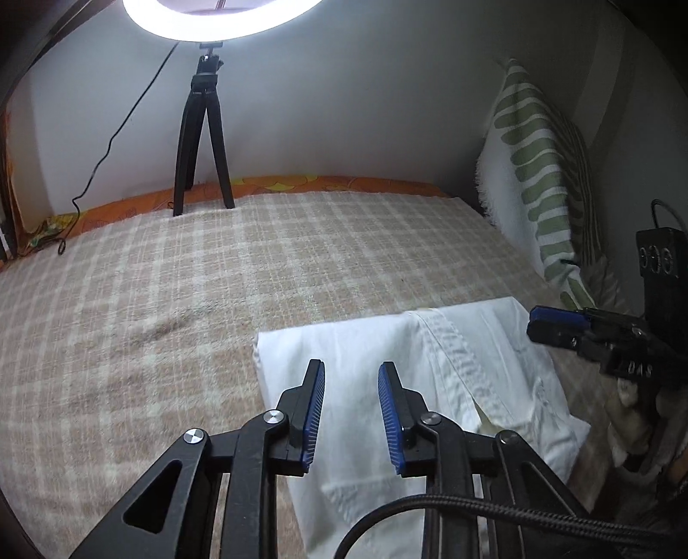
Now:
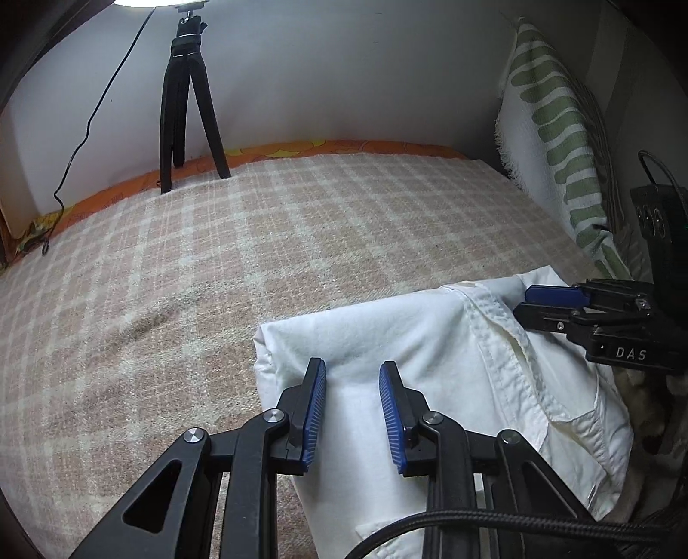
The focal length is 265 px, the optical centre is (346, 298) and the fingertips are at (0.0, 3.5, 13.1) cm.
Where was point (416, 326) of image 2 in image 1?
[381, 343]
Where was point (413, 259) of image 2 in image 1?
[380, 291]
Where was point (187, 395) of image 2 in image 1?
[200, 383]
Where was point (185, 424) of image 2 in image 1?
[197, 405]
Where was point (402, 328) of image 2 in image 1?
[369, 344]
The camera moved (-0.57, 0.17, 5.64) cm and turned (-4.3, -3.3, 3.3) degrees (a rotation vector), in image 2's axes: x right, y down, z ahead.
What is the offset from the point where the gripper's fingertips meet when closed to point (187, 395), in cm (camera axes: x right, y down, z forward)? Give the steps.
Match in image 1: (200, 383)
Lens distortion: significant, but it mostly cancels in the depth
Without the rotation = (200, 383) rotated by (4.3, 3.3, -3.3) degrees = (226, 367)
Shift in x = 226 − 187 = 39 px
Pixels from centre = 226 − 346 = -120 px
Depth = (focal length × move right − pixels from centre × move ahead) / shift = (265 × (-0.57) − (-120) × 5.64) / 39 = (-151.05 − (-676.8)) / 39 = 525.75 / 39 = 13.5 cm
Right of the camera ≈ -9.9 cm
Down from the camera ≈ 6.0 cm
Offset = (right, down, depth) − fingertips = (-9.9, 6.0, 13.5) − (0.0, 3.5, 13.1) = (-9.9, 2.5, 0.4) cm
Between the fingers? no
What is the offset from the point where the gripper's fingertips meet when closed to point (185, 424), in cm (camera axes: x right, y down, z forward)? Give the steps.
Match in image 1: (197, 405)
Lens distortion: too large to triangulate
Estimated depth ≈ 11.5 cm
Right of the camera ≈ -9.0 cm
Down from the camera ≈ 7.0 cm
Offset = (right, down, depth) − fingertips = (-9.0, 7.0, 11.5) − (0.0, 3.5, 13.1) = (-9.0, 3.5, -1.6) cm
Between the fingers? no
